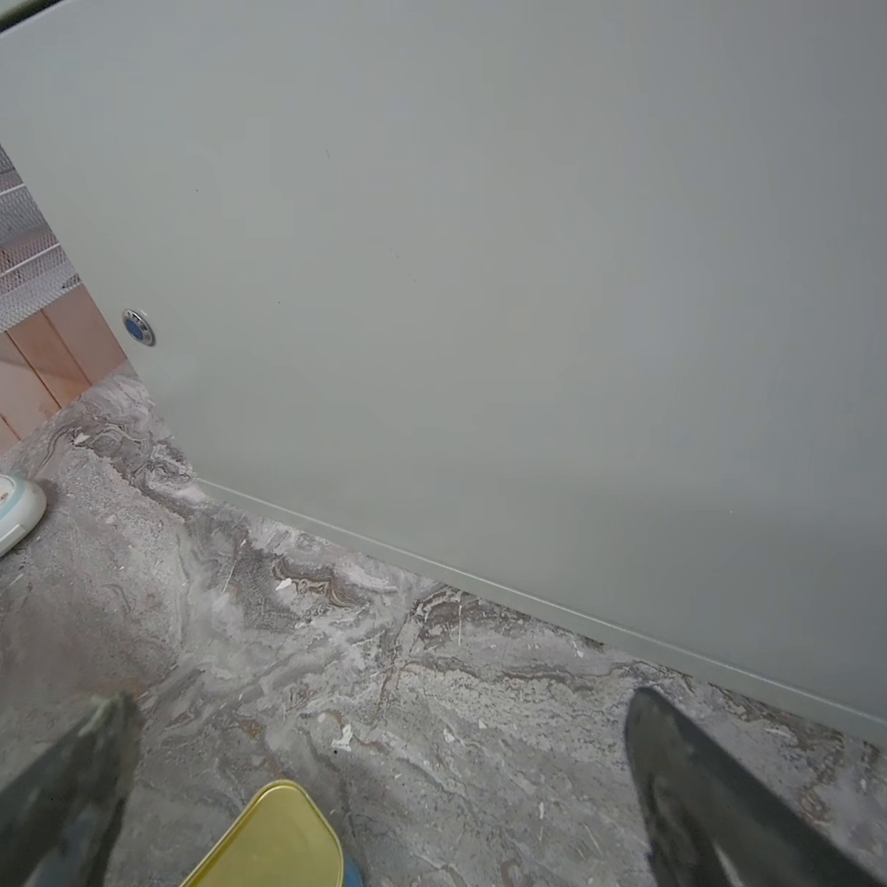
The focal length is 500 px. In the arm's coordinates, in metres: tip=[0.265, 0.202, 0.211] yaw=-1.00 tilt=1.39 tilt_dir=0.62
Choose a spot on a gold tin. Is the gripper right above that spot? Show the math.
Gold tin: at (270, 837)
Going straight down, the gripper lands: below the image
Gap right in the image ≈ -0.083 m
Gap up in the image ≈ 0.027 m
Image right, in the arm's axes = (cos(yaw), sin(yaw)) = (cos(-1.00), sin(-1.00)) = (0.540, -0.841)
Image up, in the arm's axes = (-sin(yaw), cos(yaw)) = (0.841, 0.540)
Move = gap right · image right + gap up · image up = -0.083 · (0.540, -0.841) + 0.027 · (0.841, 0.540) = (-0.022, 0.084) m
Target = tip + move = (0.265, 0.202) + (-0.022, 0.084) = (0.243, 0.286) m
Length of the move = √((-0.022)² + 0.084²) = 0.087 m
Lined up (within 0.02 m)? 0.087 ≥ 0.02, so no
